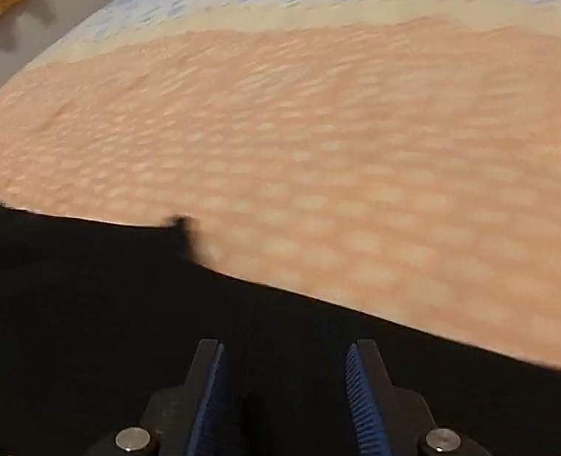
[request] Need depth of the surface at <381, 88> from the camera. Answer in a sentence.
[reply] I'd estimate 0.280 m.
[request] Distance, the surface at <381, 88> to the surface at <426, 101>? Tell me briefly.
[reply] Roughly 0.038 m.
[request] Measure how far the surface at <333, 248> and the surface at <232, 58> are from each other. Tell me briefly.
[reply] Straight line: 0.289 m.
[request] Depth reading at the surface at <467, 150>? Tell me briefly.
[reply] About 0.210 m.
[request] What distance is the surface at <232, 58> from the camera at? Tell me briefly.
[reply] Approximately 0.414 m.
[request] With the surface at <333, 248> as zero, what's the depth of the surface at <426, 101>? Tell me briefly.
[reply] Roughly 0.061 m farther from the camera.
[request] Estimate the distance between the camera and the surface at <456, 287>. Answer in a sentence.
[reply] I'd estimate 0.159 m.
